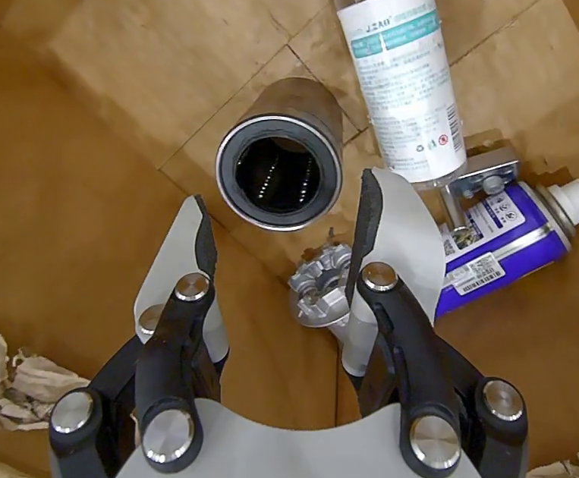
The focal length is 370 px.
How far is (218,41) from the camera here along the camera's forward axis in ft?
0.591

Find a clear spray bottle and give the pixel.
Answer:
(400,66)

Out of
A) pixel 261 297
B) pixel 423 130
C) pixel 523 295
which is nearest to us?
pixel 423 130

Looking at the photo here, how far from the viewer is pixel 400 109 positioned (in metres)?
0.148

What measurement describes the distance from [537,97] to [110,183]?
0.748 ft

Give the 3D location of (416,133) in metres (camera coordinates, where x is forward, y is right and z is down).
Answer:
(0.152, 0.054, -0.045)

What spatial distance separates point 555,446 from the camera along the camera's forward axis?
0.456 ft

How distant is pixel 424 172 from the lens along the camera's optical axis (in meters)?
0.161

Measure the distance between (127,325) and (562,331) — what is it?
197 mm

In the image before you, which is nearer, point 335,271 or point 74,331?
point 74,331

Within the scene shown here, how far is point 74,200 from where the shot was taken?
0.181m

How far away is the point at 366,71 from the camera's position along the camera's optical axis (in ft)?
0.482

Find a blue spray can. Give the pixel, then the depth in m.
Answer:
[504,236], 0.173 m

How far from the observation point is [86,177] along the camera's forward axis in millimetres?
191

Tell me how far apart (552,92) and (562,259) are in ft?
0.288

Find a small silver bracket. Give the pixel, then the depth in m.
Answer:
[484, 176], 0.177 m

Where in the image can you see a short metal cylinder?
[287, 150]

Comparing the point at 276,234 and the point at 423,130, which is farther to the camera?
the point at 276,234

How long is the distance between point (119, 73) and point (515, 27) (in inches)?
8.15

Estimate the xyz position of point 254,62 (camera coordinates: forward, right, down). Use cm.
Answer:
(18.4, -2.1, -9.1)

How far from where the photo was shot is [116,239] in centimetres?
18.8
